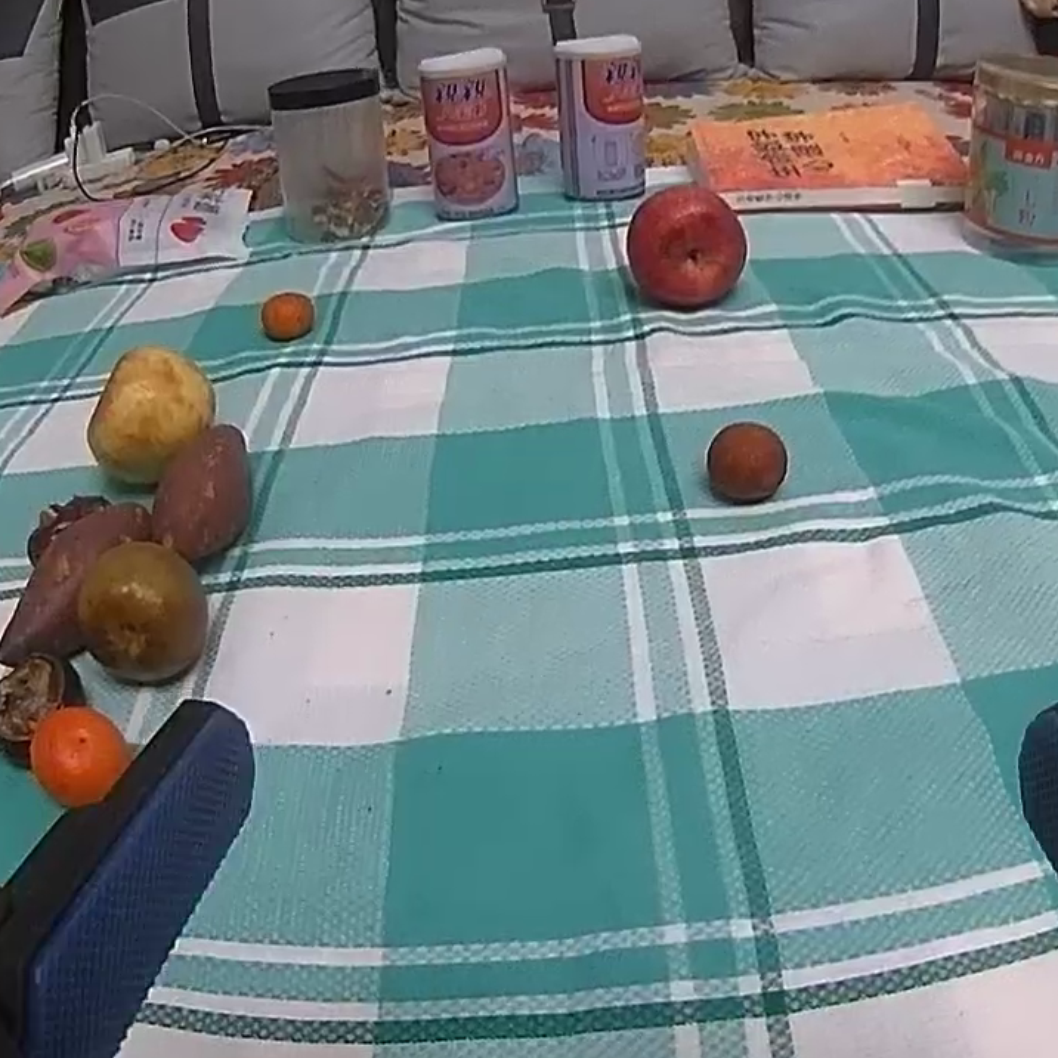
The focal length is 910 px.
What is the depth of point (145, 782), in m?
0.087
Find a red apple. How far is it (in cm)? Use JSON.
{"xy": [687, 244], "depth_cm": 48.6}
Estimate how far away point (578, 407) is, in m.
0.428
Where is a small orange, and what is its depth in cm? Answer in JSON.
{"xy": [80, 752], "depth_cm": 23.5}
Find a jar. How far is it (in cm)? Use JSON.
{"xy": [325, 118], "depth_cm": 59.9}
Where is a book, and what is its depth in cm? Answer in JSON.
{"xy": [835, 158], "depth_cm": 66.0}
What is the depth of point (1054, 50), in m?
1.326
